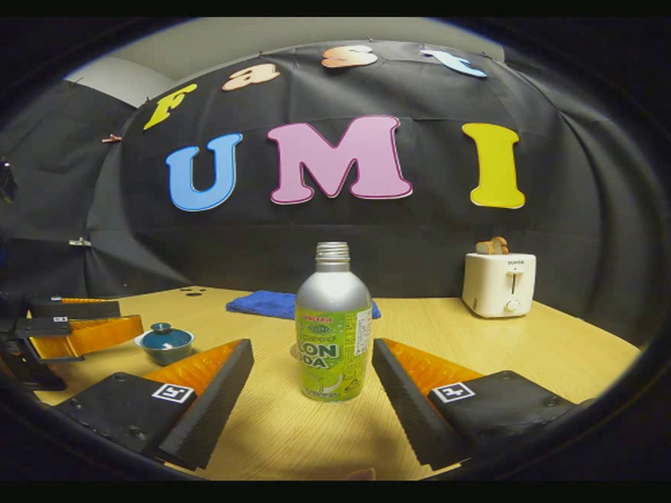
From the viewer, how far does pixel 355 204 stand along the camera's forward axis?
23.25 inches

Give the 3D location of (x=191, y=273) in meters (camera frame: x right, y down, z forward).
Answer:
(-0.495, 0.087, 0.722)

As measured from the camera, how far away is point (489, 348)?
0.984 ft

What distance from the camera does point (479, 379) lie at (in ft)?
0.269

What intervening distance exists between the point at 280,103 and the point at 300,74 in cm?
13.1

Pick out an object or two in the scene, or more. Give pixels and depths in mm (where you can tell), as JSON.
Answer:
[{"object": "water bottle", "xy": [333, 332]}, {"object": "white toaster", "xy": [500, 284], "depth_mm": 412}]

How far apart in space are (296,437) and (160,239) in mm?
824

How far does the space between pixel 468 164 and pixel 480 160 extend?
43mm

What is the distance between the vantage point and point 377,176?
22.20 inches

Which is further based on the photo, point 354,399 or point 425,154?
point 425,154

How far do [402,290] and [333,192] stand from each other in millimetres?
347

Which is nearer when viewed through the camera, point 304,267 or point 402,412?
point 402,412

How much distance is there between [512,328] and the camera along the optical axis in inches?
13.94

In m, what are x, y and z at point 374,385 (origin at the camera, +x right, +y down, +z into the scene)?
(0.049, 0.177, 0.241)

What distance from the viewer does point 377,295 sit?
64.9 centimetres

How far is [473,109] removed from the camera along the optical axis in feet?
1.563

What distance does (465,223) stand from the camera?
0.555 meters

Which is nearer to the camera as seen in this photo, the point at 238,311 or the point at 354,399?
the point at 354,399
